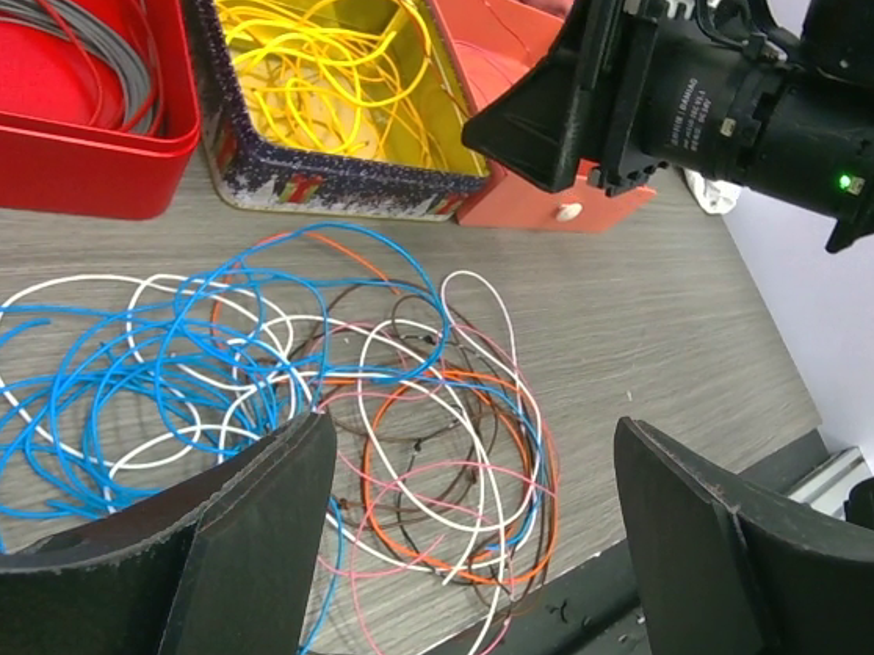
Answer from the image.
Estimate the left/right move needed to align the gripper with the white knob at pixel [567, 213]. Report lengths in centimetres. 7.1 to the right
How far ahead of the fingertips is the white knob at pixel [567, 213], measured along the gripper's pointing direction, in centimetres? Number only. 32.1
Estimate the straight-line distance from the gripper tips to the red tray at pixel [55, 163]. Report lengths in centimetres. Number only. 22.8
